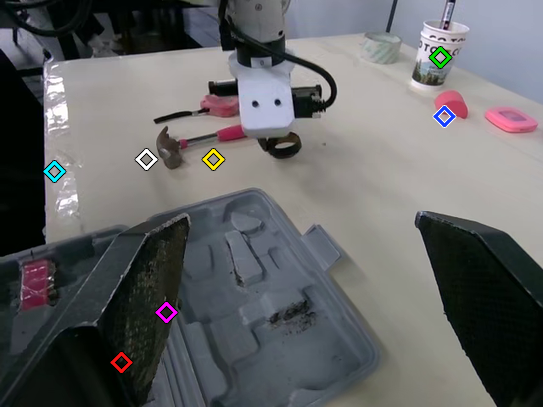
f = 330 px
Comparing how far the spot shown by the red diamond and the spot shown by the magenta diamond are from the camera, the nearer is the spot shown by the red diamond.
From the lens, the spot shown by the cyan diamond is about 38.6cm away.
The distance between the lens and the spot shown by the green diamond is 53.3cm.
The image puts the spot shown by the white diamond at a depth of 39.8cm.
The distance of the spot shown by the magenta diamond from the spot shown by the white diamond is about 35.0cm.
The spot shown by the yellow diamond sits 39.8cm from the camera.
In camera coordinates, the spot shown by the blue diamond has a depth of 52.1cm.
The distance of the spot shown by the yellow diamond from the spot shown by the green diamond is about 41.4cm.
